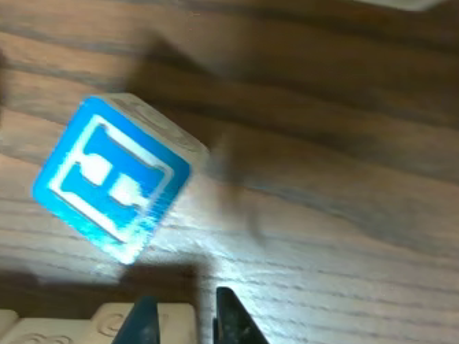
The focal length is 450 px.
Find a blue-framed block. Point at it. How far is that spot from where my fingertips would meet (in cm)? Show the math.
Where the fingertips would meet: at (173, 331), depth ≈ 9.5 cm
Blue-framed block: at (113, 177), depth ≈ 10.3 cm
Ahead = object depth − fingertip depth = 10.3 − 9.5 = 0.8 cm
Right of the fingertips ≈ -1.4 cm
Down from the fingertips ≈ -3.3 cm
Distance = √(ahead² + right² + down²) = √(0.8² + (-1.4)² + (-3.3)²) = 3.7 cm
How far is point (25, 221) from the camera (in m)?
0.14
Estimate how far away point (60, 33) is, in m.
0.13
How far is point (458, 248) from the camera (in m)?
0.12
